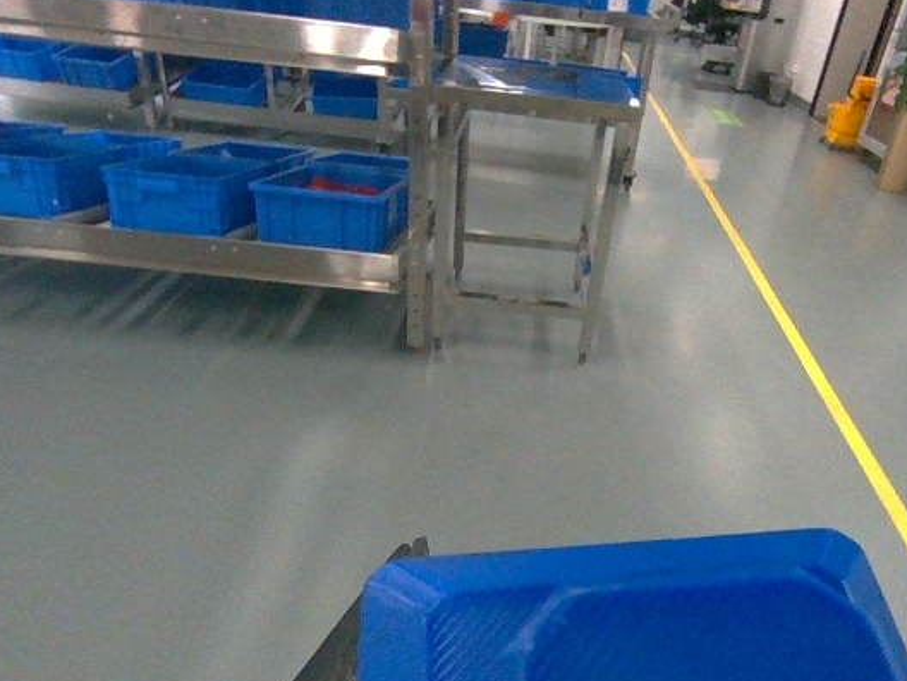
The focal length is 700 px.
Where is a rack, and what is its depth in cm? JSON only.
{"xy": [186, 38], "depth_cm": 158.6}
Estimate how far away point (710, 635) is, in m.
0.063
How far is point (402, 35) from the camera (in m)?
1.593
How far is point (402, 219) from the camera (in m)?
2.051
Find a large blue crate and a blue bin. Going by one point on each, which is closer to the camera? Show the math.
Large blue crate: at (299, 215), depth ≈ 182.2 cm
Blue bin: at (705, 678), depth ≈ 6.2 cm
Compare the depths: 6.2 < 182.2
Answer: blue bin
